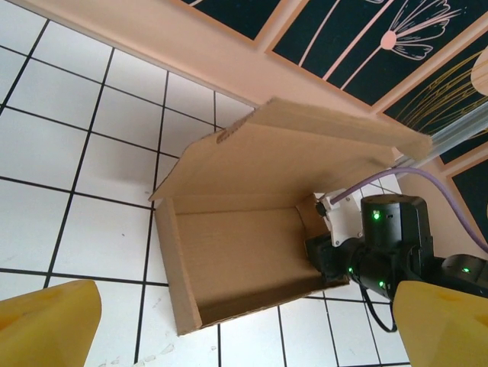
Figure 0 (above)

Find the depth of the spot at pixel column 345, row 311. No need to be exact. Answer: 51cm
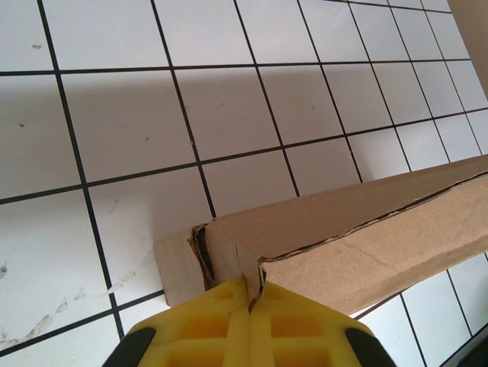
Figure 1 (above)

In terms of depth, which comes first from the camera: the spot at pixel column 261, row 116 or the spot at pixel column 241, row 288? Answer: The spot at pixel column 241, row 288
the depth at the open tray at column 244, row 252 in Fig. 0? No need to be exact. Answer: 45cm
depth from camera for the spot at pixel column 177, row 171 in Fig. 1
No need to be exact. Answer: 28cm
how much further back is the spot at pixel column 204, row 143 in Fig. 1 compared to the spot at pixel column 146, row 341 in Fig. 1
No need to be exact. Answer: 24cm
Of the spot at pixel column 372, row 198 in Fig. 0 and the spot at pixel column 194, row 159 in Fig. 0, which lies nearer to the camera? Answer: The spot at pixel column 194, row 159 in Fig. 0
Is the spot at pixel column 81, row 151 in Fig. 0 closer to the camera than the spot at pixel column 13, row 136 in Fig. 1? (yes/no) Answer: No
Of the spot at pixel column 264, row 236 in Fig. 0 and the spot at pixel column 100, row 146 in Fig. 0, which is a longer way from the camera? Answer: The spot at pixel column 264, row 236 in Fig. 0
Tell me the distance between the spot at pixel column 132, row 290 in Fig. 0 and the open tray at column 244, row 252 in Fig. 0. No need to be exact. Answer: 17cm
